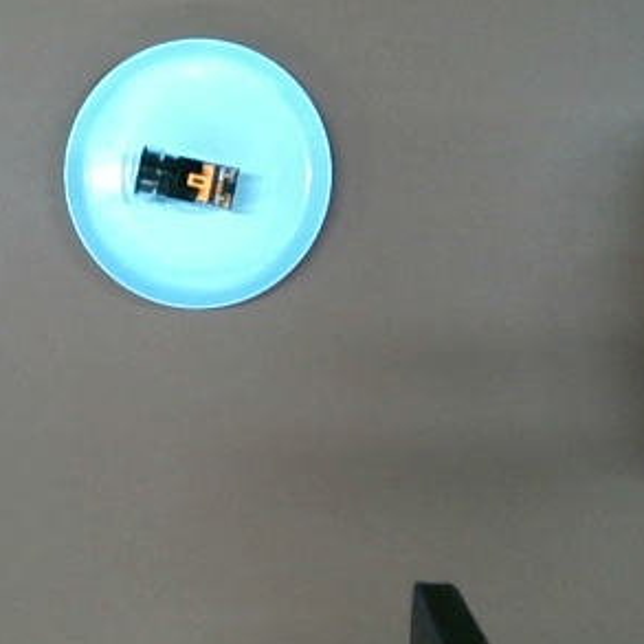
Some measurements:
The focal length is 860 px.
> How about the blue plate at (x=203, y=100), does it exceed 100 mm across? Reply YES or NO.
YES
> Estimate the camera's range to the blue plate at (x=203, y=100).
I'd estimate 59.5 cm.
